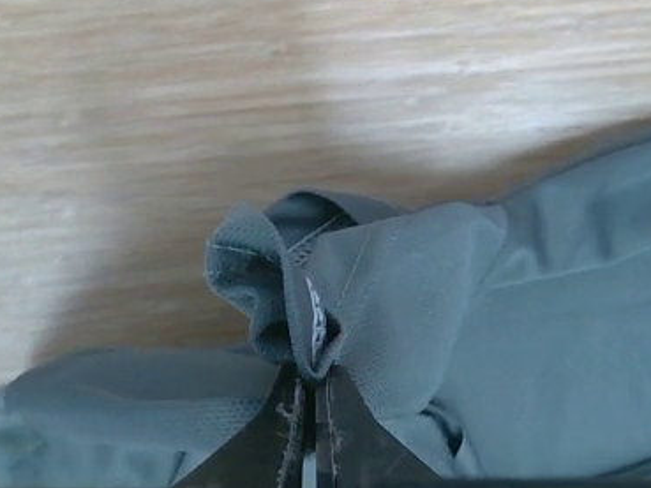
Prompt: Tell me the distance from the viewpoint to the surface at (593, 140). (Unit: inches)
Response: 10.5 in.

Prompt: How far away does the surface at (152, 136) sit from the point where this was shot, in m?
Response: 0.253 m.

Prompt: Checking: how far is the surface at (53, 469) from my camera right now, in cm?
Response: 27.0 cm.

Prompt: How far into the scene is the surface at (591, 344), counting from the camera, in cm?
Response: 28.5 cm.

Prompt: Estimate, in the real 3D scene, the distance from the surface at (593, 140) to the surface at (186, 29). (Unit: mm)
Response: 157 mm.

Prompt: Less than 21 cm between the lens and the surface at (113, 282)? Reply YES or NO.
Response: NO.

